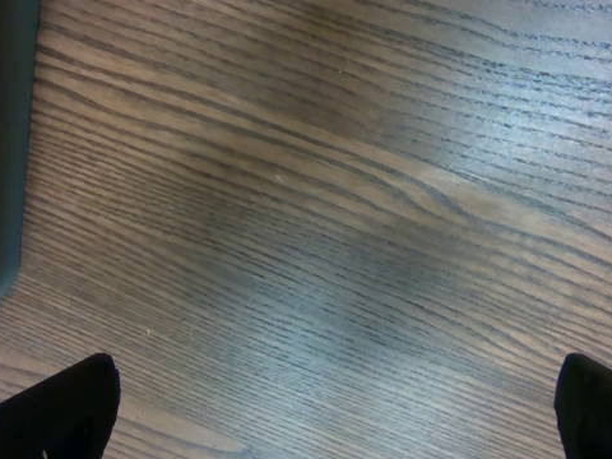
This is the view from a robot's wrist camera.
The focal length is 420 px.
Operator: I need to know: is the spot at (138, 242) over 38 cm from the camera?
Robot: No
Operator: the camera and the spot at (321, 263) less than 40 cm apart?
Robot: Yes
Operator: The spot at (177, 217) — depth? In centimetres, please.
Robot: 18.7 cm
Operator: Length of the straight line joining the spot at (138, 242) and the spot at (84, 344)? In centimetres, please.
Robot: 6.9 cm
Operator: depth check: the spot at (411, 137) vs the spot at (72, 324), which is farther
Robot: The spot at (72, 324)
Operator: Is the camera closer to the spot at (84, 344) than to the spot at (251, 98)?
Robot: No
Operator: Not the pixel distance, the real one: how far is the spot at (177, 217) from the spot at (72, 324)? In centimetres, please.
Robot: 8.7 cm
